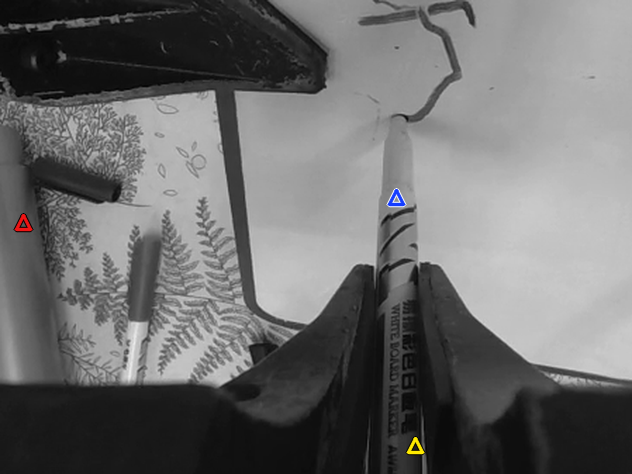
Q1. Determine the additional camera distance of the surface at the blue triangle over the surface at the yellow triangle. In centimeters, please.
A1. 4.5 cm

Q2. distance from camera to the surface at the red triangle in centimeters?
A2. 31.3 cm

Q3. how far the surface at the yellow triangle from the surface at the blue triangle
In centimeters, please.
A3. 6.5 cm

